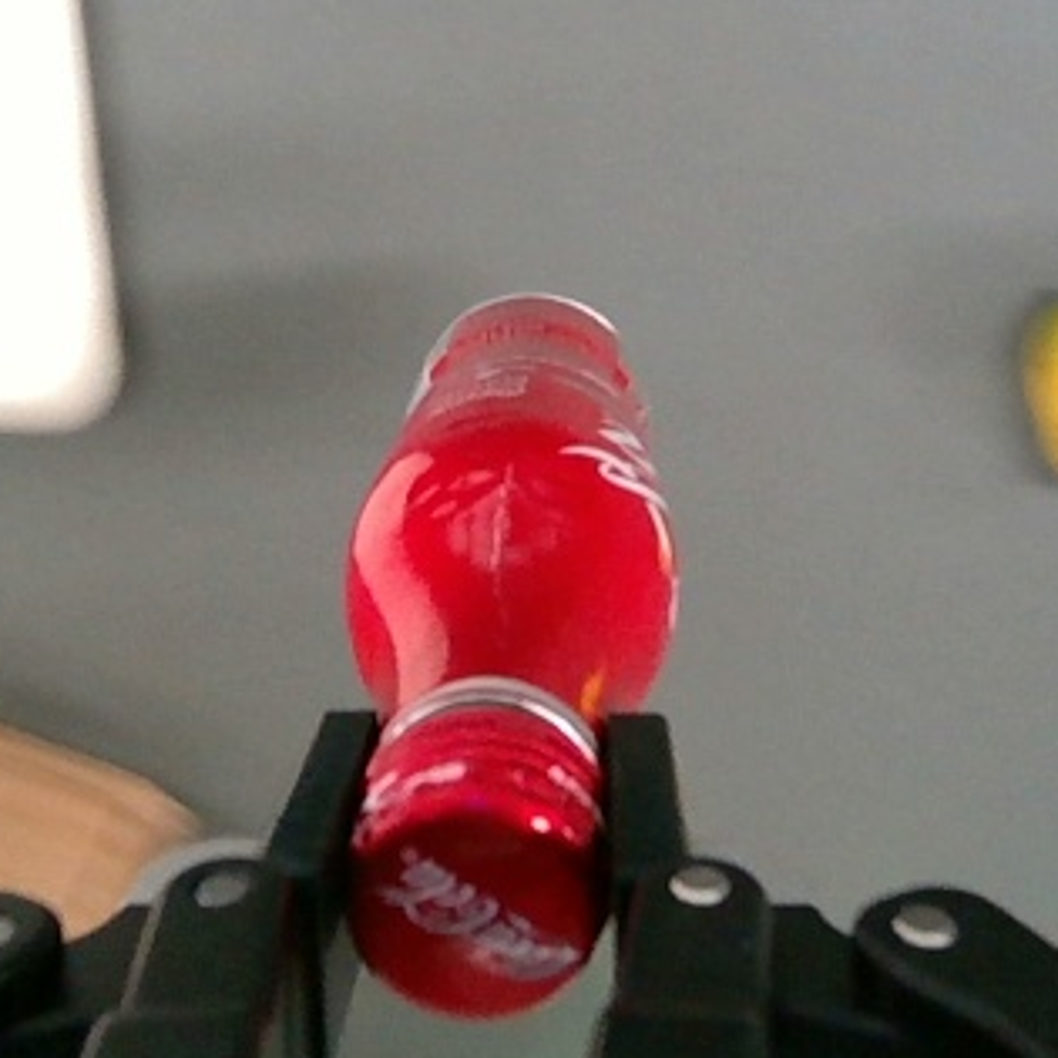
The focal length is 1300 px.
How far away from the viewer does the bottle sit (m)? No need to be exact.
=> 0.16
0.01 m of clearance, enough for the red cap?
=> Nope
If you measured the red cap with a tape, what would you get along its longest side (m)? No need to be exact.
=> 0.03
Find the distance between the bottle at 515,552 and the red cap at 478,911. Answer in m. No need to be exact.
=> 0.05
